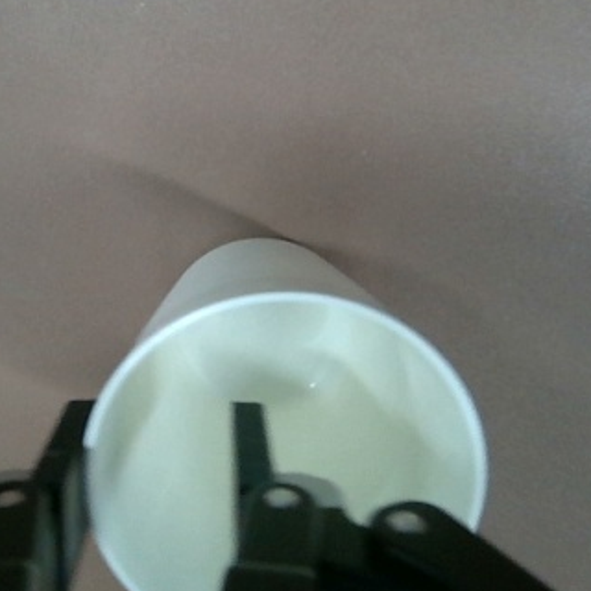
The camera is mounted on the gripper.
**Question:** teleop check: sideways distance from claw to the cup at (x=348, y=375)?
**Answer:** Right: 0.050 metres.

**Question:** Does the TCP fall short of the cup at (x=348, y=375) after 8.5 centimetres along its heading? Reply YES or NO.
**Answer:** NO.

